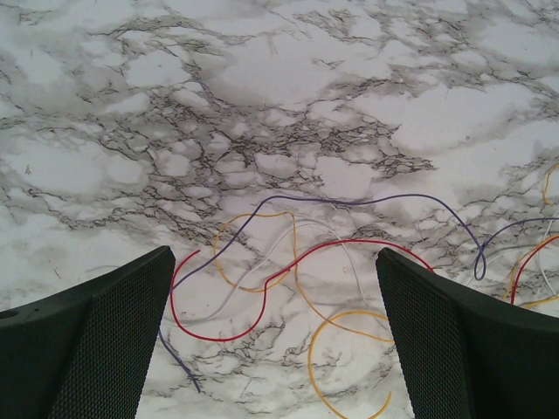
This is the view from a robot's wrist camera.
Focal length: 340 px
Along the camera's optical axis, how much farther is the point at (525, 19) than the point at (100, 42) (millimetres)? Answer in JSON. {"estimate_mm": 96}
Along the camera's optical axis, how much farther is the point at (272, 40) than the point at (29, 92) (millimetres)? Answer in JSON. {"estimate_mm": 52}
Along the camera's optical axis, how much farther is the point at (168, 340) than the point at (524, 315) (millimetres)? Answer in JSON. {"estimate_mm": 197}
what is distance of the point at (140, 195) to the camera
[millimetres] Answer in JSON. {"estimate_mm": 294}
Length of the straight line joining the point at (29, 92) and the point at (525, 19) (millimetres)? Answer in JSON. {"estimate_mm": 550}
